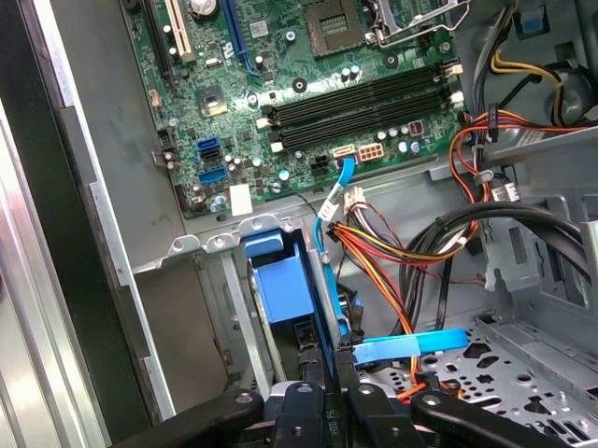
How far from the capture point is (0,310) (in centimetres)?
34.0

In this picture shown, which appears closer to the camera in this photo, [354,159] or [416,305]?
[416,305]

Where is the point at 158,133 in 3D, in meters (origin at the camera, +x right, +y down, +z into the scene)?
(-0.115, -0.078, 0.300)

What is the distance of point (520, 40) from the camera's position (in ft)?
1.01

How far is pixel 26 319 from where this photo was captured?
34.0 centimetres

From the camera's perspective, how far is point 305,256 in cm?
17.7

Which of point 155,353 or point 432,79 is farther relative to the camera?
point 432,79

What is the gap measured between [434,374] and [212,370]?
0.17 m

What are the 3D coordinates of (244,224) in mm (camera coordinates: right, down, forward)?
(-24, -2, 165)

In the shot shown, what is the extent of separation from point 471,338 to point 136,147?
0.30m

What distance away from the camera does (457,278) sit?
32.9 centimetres

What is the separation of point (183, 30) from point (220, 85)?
0.05 m

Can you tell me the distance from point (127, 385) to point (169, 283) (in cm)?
11.2

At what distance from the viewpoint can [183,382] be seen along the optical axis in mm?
232

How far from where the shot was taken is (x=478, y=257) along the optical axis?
0.33 m

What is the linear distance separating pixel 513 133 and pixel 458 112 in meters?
0.05

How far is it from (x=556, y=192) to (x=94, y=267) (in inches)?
10.13

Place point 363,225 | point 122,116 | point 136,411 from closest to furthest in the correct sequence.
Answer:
point 136,411 → point 122,116 → point 363,225

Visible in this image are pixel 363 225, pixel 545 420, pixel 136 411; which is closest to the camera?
pixel 136 411

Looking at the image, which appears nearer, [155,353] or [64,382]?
[155,353]

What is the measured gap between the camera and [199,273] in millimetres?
330

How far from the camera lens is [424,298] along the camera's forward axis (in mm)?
328

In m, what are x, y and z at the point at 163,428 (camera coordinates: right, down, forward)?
(-0.033, 0.049, 0.090)
